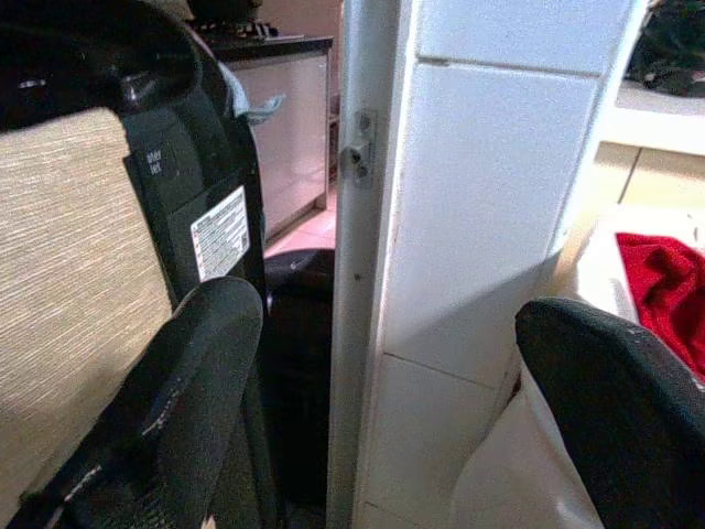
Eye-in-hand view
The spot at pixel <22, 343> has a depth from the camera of 14.4 centimetres.
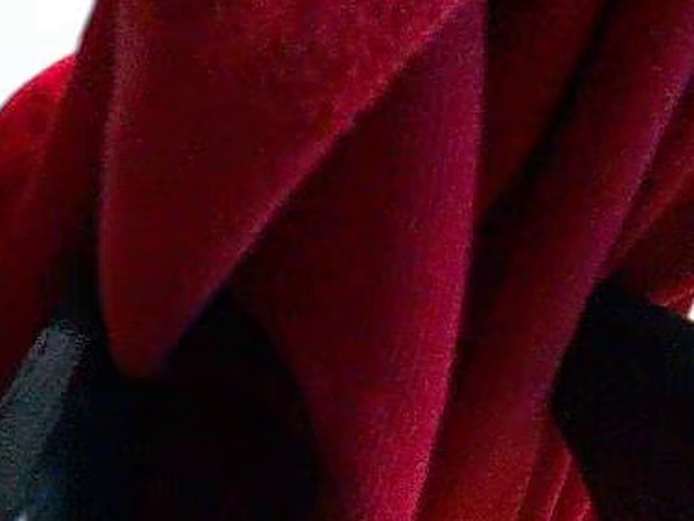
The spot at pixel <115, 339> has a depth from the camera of 7.2 centimetres.
